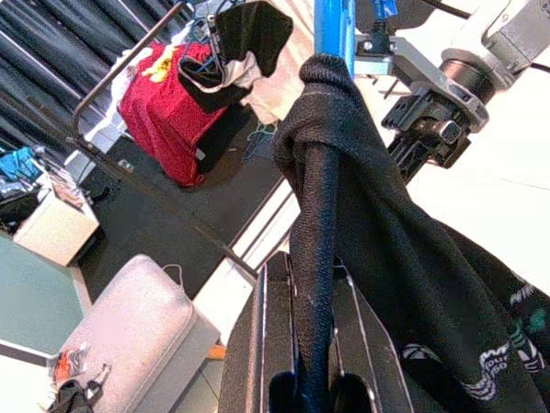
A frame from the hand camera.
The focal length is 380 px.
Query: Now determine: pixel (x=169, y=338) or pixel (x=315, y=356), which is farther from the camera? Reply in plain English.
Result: Pixel (x=169, y=338), by depth.
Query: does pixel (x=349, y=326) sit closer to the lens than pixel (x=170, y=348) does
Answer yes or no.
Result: yes
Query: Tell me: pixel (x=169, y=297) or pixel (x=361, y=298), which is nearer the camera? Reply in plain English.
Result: Closer: pixel (x=361, y=298)
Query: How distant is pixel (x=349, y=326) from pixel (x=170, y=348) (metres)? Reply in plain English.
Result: About 1.123 m apart.
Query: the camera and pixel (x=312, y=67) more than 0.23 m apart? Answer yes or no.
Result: no
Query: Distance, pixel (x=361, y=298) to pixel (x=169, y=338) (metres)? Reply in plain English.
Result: They're about 1.108 m apart.
